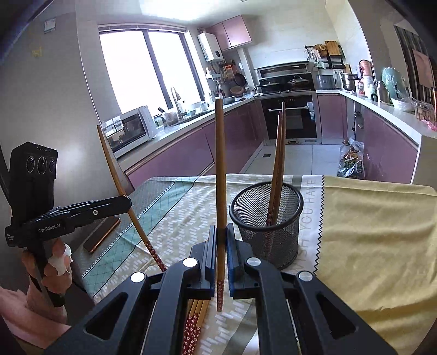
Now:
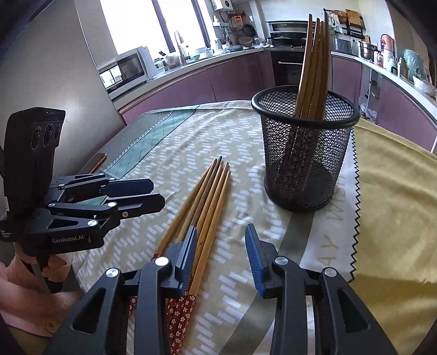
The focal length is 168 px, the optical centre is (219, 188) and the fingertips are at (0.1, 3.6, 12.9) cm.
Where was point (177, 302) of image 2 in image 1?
[188, 332]
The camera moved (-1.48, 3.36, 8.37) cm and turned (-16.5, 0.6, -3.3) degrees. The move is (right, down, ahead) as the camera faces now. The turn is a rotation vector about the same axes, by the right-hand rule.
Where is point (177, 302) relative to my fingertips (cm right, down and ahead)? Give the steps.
Same point in image 1: (188, 332)
Lens distortion: too large to triangulate
Depth ≈ 11.3 cm
Right of the camera ≈ -3.5 cm
Down from the camera ≈ 9.5 cm
Offset = (right, down, depth) − fingertips = (-3.5, 9.5, 11.3) − (0.1, 3.6, 12.9) = (-3.6, 5.9, -1.6) cm
Would the fingertips close on that exact spot? no
